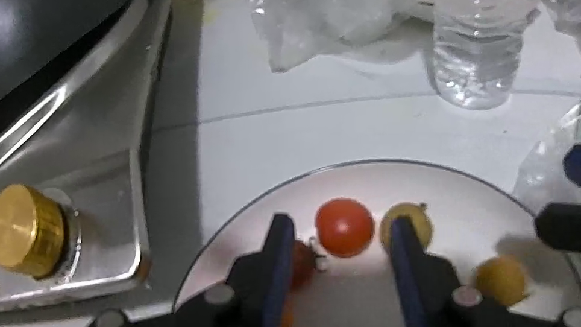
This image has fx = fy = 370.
Prompt: Someone behind the camera is looking at the red tomato at pixel (342, 222). Which way should they turn their head to see the small yellow fruit at pixel (499, 277), right or left?
Response: right

Prompt: If the red tomato at pixel (342, 222) were pushed sideways until it fit snugly against the small yellow fruit at pixel (499, 277), which way would it travel in the photo, left or right?
Response: right

